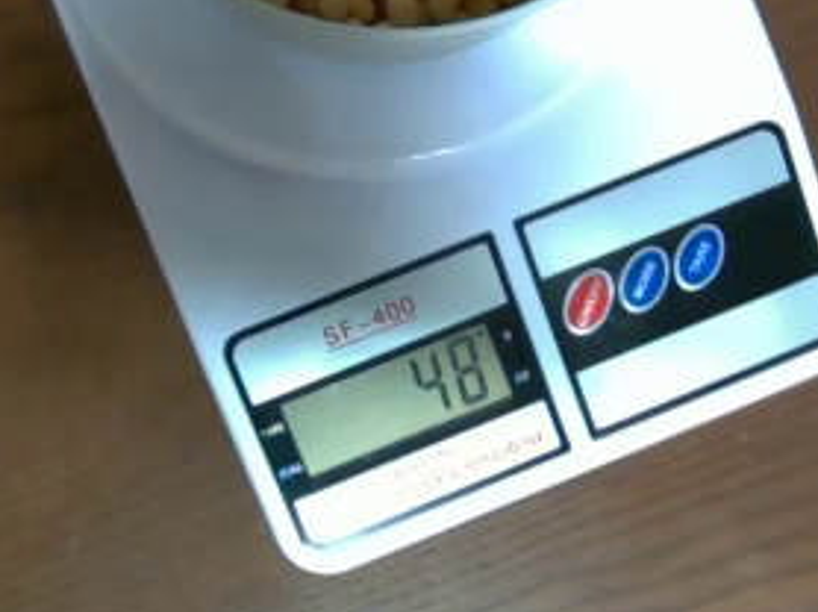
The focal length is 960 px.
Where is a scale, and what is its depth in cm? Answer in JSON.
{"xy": [495, 236], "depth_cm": 22.2}
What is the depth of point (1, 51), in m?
0.237
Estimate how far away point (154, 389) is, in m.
0.239
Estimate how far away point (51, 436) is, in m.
0.238
